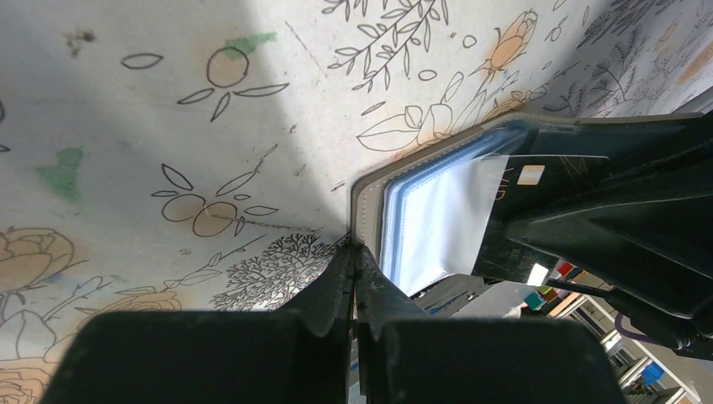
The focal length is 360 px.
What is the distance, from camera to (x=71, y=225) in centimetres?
7.4

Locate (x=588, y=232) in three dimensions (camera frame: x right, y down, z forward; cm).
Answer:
(9.9, 1.2, 15.4)

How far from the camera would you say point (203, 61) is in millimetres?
66

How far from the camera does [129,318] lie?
1.31 inches

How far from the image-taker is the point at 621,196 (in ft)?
0.453

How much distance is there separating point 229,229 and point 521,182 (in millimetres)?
120

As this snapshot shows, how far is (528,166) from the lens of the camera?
149mm

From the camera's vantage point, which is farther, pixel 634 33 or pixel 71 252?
pixel 634 33

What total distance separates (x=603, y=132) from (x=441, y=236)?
0.077 m

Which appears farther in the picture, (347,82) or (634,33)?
(634,33)

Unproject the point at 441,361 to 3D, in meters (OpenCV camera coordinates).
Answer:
(0.007, 0.013, 0.031)

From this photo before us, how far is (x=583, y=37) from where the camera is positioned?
0.454ft

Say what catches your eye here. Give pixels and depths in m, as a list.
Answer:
- black credit card (555, 172): 0.150 m

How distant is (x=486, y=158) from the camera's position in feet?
0.480

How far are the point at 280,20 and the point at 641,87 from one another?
0.244 meters

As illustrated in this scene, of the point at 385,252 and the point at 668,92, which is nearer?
the point at 385,252

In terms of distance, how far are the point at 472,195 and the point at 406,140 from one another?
5.6 centimetres

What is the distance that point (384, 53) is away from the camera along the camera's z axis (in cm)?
8.9
